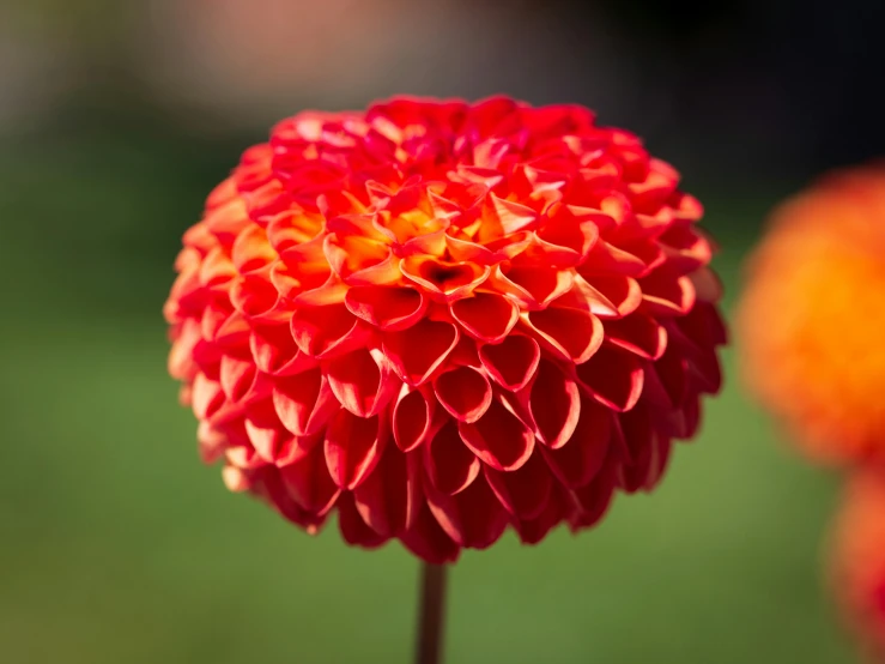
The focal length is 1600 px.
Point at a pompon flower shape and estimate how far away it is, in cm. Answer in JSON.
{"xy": [443, 319], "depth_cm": 18.6}
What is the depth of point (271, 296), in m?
0.190
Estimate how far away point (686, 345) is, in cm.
19.4
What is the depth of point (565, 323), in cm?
18.7
